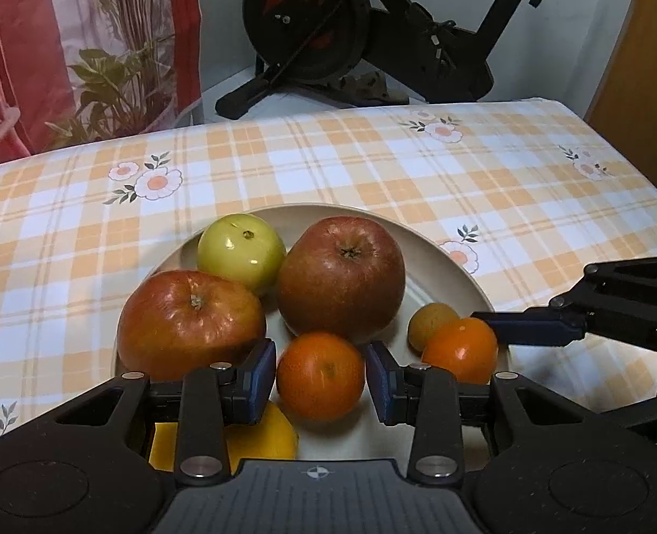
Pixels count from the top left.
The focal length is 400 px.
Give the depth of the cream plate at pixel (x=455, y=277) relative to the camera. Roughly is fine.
Maybe 9 in.

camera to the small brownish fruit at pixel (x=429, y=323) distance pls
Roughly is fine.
That's 8 in.

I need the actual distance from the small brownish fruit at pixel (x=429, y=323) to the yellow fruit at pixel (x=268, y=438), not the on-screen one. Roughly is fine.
I'd say 4 in.

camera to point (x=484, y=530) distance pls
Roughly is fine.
Somewhere near 2 in.

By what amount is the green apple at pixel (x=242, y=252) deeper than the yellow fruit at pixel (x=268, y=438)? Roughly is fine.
Around 2 in, I think.

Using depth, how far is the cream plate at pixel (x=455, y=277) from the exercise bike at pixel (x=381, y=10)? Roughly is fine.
42 in or so.

